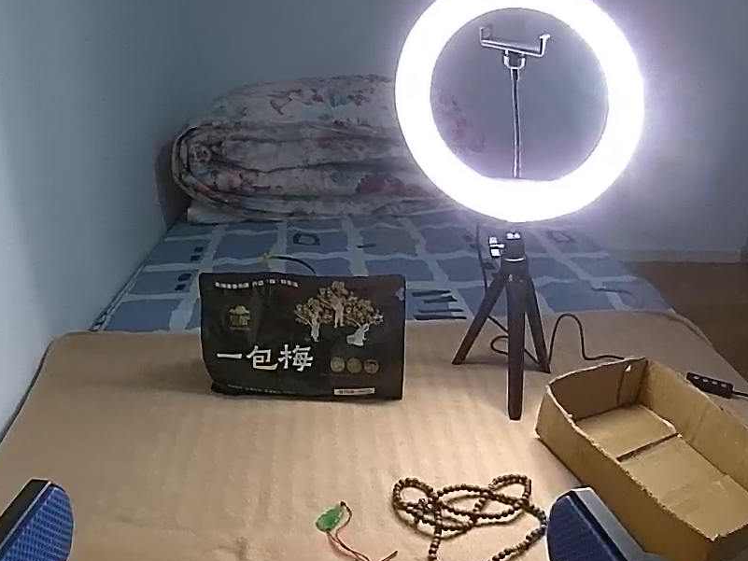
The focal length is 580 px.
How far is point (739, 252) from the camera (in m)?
1.873
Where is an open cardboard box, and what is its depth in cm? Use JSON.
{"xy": [665, 460], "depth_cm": 50.7}
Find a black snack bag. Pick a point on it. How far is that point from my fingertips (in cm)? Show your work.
Where the fingertips would meet: at (302, 475), depth ≈ 13.1 cm
Black snack bag: at (302, 339), depth ≈ 65.5 cm
Forward = object depth - fingertip depth = 65.5 - 13.1 = 52.4 cm
Right of the fingertips ≈ -0.1 cm
Down from the fingertips ≈ -2.0 cm
Distance = √(forward² + right² + down²) = √(52.4² + (-0.1)² + (-2.0)²) = 52.4 cm
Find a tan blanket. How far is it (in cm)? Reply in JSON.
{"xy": [207, 466], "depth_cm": 56.9}
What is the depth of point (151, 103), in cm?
124.3
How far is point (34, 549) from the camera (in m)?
0.092
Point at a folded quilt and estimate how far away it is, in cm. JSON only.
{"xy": [291, 147], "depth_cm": 129.8}
